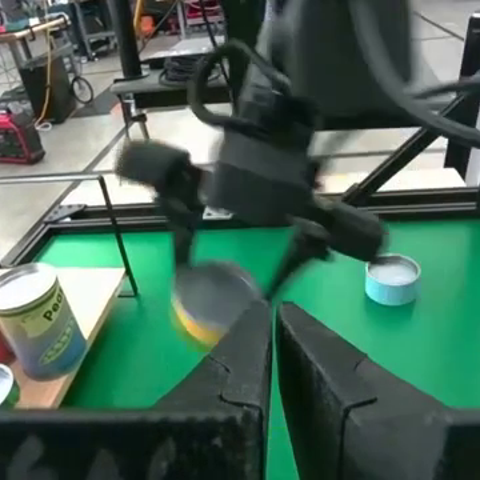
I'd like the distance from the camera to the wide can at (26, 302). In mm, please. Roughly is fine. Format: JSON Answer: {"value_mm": 379}
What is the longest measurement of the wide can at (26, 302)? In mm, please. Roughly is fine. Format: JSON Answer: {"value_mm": 113}
